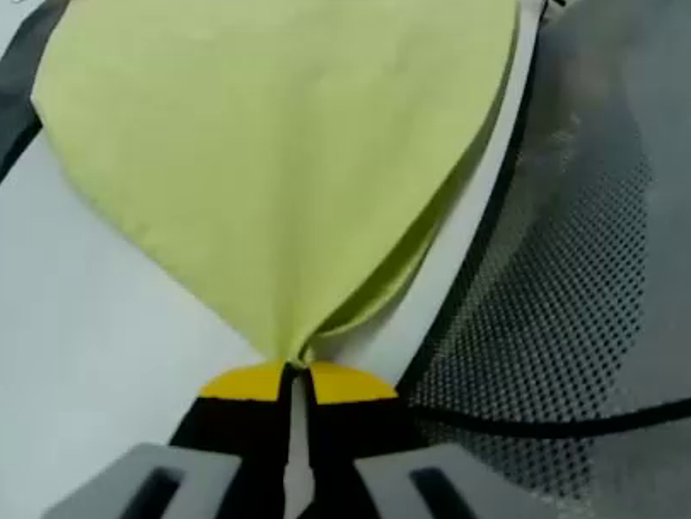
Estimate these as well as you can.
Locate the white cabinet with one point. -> Not in this picture.
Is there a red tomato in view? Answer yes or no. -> No.
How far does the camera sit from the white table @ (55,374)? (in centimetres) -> 12.2
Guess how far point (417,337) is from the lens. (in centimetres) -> 14.9
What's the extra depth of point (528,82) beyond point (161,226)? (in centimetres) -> 5.9
